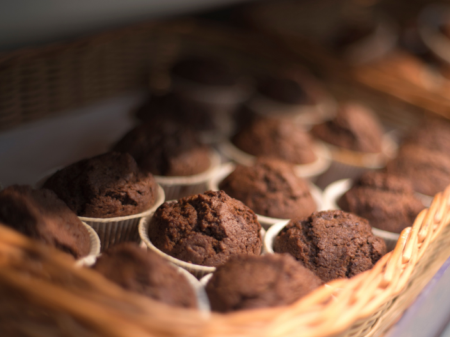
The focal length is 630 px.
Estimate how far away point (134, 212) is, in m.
0.408
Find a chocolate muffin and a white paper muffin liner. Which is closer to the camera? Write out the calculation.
Chocolate muffin: at (258, 282), depth ≈ 31.5 cm
White paper muffin liner: at (175, 260), depth ≈ 37.2 cm
Comparison: 31.5 < 37.2
Closer to the camera: chocolate muffin
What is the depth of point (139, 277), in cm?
30.3
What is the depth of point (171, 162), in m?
0.462
